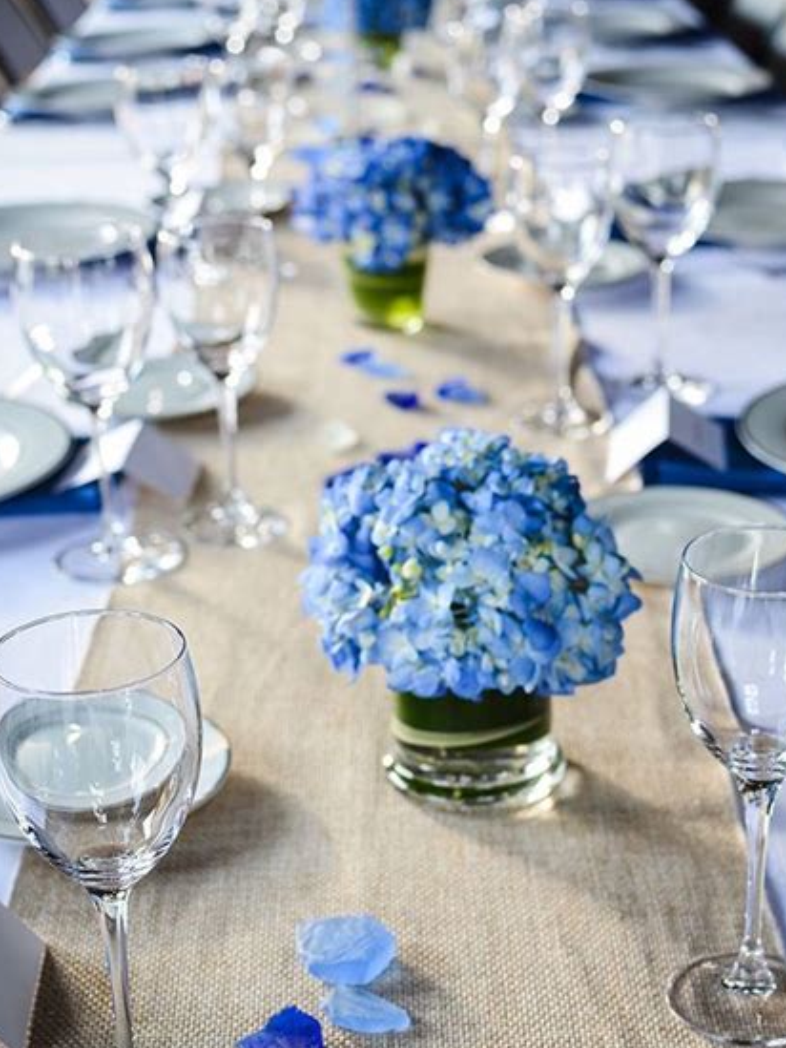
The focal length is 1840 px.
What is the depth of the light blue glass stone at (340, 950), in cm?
94.9
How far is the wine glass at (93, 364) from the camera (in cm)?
134.3
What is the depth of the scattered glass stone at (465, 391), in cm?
175.2
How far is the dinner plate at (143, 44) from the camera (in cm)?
335.5
